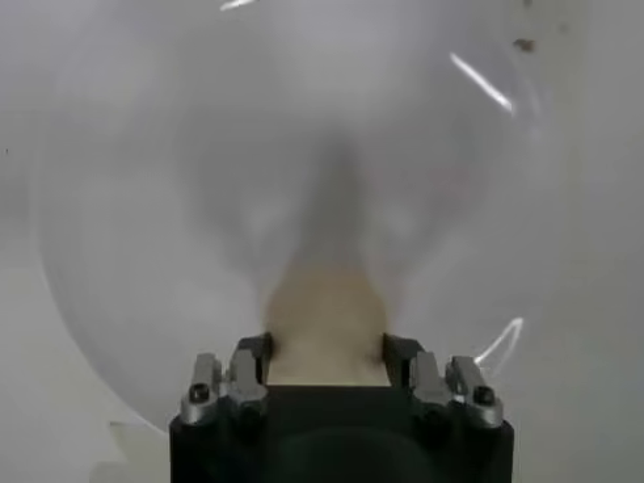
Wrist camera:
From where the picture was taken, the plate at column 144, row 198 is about 260 mm away.
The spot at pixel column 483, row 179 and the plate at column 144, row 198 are 217 mm apart.
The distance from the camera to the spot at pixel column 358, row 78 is 273 mm.
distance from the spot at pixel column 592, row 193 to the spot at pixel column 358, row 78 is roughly 183 mm
